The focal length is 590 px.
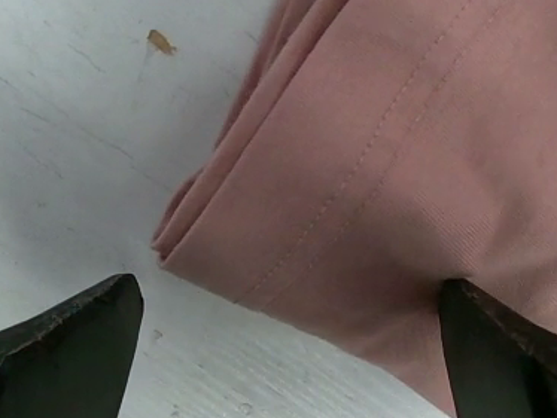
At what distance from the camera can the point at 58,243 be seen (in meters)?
0.159

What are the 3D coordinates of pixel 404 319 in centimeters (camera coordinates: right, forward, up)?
(3.3, 14.9, -2.9)

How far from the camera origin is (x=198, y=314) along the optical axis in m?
0.162

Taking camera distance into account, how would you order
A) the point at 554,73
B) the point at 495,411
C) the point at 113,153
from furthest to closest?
the point at 113,153 → the point at 554,73 → the point at 495,411

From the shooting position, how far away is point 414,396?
0.162 m

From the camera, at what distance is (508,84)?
0.124 m

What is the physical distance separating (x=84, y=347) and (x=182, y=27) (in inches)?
2.85

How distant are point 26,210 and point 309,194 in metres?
0.077

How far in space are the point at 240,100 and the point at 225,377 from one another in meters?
0.080

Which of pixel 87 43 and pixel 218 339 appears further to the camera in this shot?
pixel 218 339

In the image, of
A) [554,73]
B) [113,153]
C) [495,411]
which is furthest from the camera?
[113,153]

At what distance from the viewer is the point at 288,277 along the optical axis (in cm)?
14.5

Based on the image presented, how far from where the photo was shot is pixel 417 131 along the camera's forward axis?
12.9 cm

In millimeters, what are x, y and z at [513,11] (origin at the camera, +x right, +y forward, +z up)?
(49, 119, 41)

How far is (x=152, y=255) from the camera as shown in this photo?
15.7 cm

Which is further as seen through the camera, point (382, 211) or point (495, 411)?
point (382, 211)

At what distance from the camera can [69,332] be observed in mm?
111

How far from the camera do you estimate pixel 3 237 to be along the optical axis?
0.528 feet

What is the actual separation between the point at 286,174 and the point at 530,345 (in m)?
0.064

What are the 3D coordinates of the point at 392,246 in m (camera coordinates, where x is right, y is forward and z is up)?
(0.027, 0.138, -0.009)

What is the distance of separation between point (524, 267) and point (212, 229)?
0.247 feet

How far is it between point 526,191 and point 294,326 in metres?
0.069

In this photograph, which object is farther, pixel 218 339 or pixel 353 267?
pixel 218 339
